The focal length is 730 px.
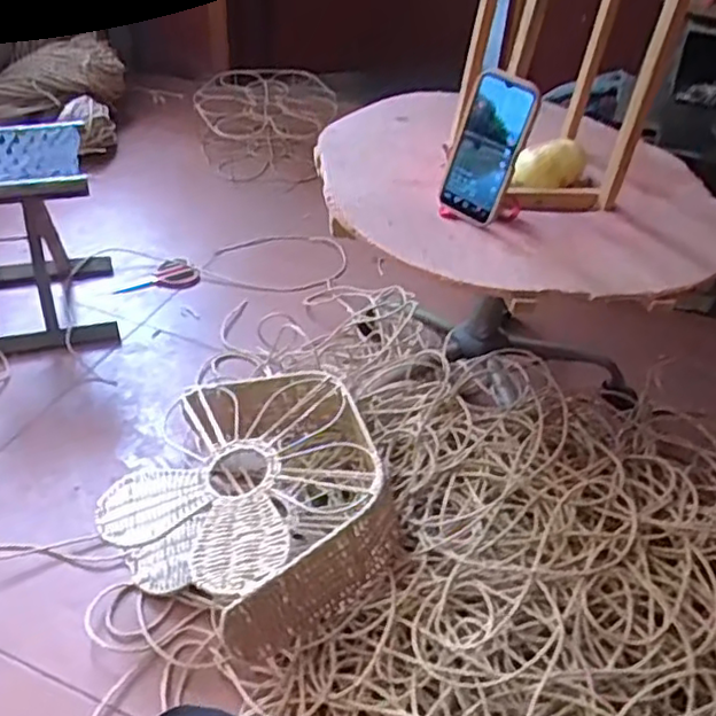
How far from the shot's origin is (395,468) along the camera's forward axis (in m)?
0.98

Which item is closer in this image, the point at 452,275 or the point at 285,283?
the point at 452,275

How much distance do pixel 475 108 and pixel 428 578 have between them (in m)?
0.53

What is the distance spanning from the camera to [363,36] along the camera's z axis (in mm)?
1812

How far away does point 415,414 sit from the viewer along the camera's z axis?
982mm

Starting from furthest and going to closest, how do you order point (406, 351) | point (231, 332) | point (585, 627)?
point (231, 332) > point (406, 351) > point (585, 627)

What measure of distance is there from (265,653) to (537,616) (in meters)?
0.30

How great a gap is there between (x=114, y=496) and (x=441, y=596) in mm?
404

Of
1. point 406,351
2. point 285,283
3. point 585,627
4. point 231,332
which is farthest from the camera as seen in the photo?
point 285,283

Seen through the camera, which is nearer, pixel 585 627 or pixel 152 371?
pixel 585 627

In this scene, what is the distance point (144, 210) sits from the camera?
159.6 centimetres

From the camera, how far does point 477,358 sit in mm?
1093

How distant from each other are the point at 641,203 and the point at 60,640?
0.87m

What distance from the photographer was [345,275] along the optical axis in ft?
4.65

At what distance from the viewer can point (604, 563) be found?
829 mm

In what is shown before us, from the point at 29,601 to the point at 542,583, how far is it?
0.61 meters

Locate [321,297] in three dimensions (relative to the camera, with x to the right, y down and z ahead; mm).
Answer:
(-67, -111, 1356)

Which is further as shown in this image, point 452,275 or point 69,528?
point 69,528

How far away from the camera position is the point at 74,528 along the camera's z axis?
3.221ft

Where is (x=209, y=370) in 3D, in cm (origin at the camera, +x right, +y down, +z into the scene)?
(-24.5, 2.0, 121.0)

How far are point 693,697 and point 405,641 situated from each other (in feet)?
0.98

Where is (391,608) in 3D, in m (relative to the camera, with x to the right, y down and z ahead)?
(0.037, 0.278, 0.814)

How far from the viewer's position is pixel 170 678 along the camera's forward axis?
2.740 feet
